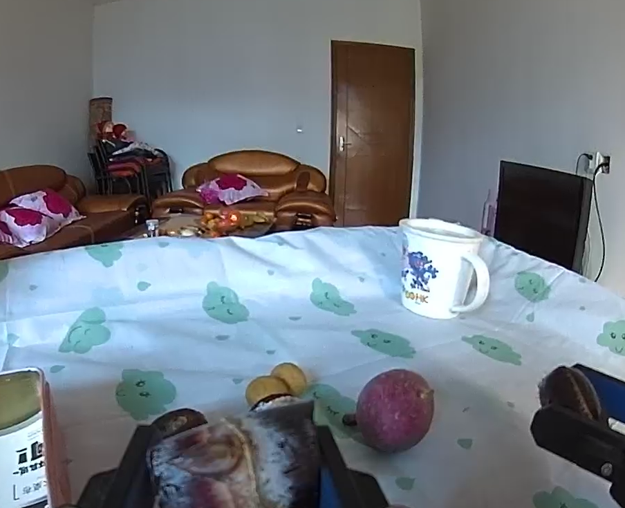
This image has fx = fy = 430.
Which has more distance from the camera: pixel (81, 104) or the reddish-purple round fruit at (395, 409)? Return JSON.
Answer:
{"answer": "pixel (81, 104)"}
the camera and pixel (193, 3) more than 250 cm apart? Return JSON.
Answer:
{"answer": true}
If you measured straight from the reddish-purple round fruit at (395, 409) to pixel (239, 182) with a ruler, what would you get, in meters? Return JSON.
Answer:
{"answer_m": 3.528}
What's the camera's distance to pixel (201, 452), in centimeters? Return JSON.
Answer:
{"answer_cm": 8.6}
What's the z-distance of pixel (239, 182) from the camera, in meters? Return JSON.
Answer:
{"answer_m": 3.615}
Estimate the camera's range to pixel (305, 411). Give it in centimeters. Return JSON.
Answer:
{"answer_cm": 10.3}
